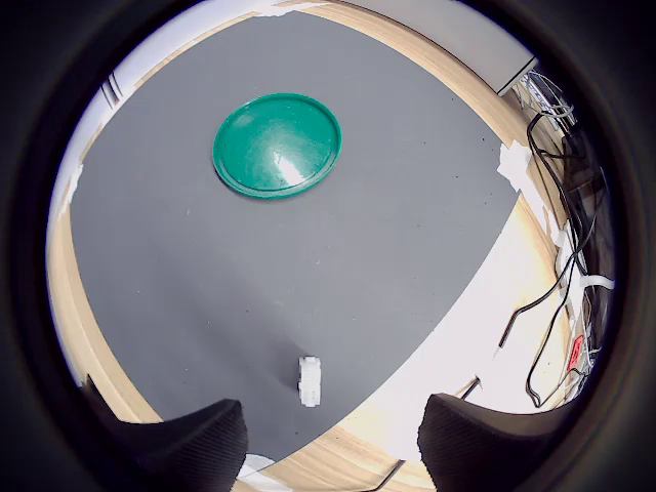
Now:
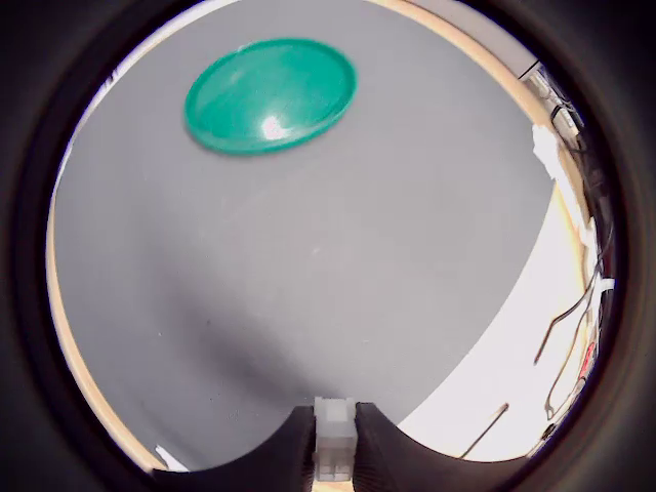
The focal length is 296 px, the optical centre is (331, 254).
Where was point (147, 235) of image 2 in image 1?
[191, 254]
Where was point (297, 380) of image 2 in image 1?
[304, 351]
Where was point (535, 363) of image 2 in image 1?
[500, 346]
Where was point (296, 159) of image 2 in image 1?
[300, 201]
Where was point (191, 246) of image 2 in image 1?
[229, 262]
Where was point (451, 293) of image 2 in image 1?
[409, 291]
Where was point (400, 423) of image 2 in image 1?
[378, 387]
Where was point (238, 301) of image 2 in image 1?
[264, 299]
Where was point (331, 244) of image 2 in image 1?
[324, 260]
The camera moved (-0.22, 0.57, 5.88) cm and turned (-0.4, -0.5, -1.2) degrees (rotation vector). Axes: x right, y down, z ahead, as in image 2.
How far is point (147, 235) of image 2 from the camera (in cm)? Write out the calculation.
Same point in image 1: (191, 254)
Lens distortion: too large to triangulate
Depth ~ 10.1 cm
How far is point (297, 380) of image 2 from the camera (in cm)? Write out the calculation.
Same point in image 1: (304, 351)
Lens distortion: too large to triangulate
Depth ~ 10.3 cm
